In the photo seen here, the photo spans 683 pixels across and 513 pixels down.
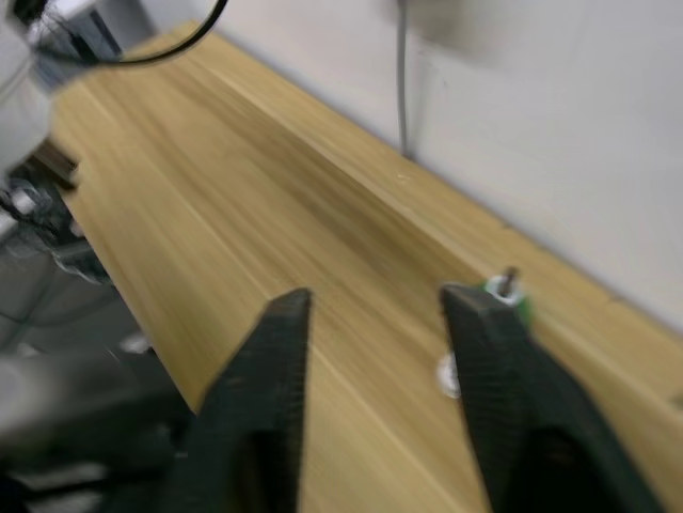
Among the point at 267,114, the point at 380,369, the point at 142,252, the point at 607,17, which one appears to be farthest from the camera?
the point at 267,114

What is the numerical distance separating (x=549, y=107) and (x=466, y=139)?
0.08 m

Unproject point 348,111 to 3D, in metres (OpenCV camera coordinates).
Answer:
(0.008, -0.157, 0.459)

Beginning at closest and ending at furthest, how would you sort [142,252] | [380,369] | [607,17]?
1. [607,17]
2. [380,369]
3. [142,252]

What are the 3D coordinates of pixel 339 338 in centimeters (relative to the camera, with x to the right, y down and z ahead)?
(-0.1, 6.3, 31.8)

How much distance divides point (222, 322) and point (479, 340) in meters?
0.29

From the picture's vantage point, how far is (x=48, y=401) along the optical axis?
14.80 inches

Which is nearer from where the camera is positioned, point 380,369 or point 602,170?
point 602,170

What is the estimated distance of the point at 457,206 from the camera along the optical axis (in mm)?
371

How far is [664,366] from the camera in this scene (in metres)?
0.28

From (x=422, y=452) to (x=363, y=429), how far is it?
41 millimetres

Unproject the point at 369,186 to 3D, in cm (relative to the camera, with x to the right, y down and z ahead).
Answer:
(2.7, -6.5, 39.7)

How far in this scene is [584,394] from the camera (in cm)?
6.3

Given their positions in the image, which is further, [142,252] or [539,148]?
[142,252]

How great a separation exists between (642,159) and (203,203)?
355 mm

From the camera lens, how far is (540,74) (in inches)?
9.59

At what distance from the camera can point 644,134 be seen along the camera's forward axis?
21.6cm

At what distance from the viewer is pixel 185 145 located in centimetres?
46.6

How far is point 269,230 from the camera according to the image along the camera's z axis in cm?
38.3

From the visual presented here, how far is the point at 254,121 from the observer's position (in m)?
0.47

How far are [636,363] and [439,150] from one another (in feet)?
0.73

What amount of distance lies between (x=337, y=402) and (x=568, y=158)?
22.3 centimetres

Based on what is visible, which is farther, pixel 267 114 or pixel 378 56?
pixel 267 114
